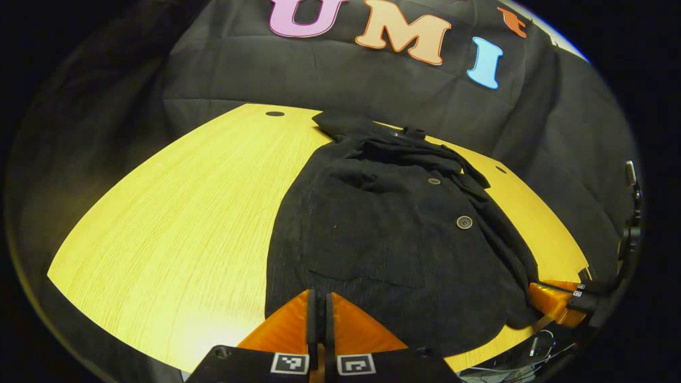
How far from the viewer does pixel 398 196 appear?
0.253 m

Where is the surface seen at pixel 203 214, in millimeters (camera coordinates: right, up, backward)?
(-133, -24, -174)

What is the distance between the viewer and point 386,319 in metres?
0.124

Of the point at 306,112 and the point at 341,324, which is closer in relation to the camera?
the point at 341,324

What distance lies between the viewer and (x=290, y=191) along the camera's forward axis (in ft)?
0.744

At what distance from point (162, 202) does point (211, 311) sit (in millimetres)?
150

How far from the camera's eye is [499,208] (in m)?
0.253

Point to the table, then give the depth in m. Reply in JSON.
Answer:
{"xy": [176, 231], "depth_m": 0.147}

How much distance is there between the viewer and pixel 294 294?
131mm

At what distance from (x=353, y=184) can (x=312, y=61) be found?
2.131 ft

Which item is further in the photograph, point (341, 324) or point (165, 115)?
point (165, 115)

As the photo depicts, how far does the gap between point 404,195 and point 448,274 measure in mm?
123

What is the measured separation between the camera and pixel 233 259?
0.144 meters

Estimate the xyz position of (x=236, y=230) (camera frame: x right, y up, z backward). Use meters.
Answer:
(-0.093, -0.039, -0.170)

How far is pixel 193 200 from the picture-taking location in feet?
0.611

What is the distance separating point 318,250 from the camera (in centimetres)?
16.8

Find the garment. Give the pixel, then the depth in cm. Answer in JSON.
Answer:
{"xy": [391, 237], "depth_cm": 19.5}

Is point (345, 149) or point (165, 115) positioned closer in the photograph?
point (345, 149)

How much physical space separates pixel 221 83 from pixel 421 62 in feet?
2.492
